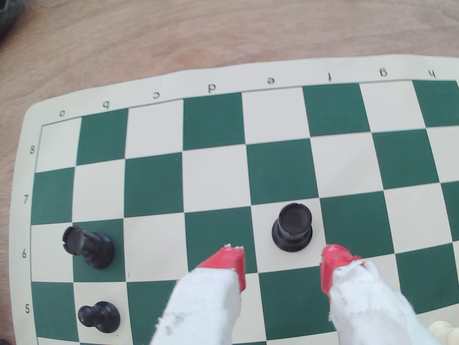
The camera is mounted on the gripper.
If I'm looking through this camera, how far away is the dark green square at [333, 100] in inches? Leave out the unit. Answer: 9.5
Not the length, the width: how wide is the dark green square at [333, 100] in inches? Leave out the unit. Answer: 1.4
